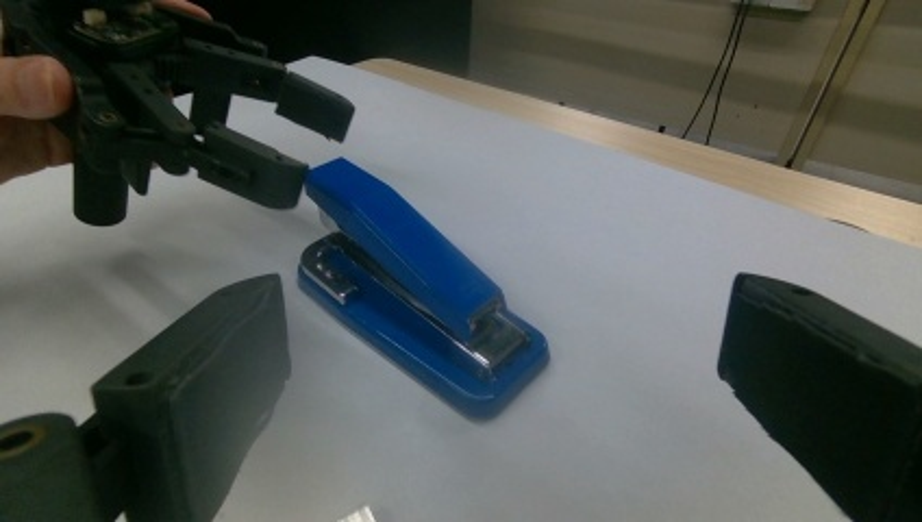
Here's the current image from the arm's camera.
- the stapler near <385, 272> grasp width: 58 mm.
